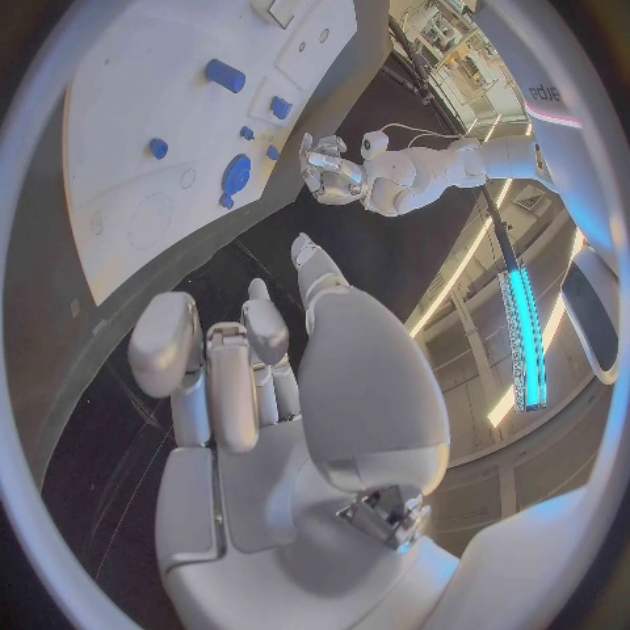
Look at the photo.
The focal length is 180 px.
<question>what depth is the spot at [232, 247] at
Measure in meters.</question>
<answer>0.857 m</answer>
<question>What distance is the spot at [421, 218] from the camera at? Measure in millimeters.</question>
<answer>956 mm</answer>
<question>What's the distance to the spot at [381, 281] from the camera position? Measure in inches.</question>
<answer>42.7 in</answer>
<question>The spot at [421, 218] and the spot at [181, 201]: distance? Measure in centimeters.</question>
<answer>125.2 cm</answer>
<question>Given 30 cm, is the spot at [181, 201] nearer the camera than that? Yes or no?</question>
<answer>yes</answer>
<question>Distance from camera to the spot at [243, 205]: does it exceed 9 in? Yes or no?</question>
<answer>yes</answer>
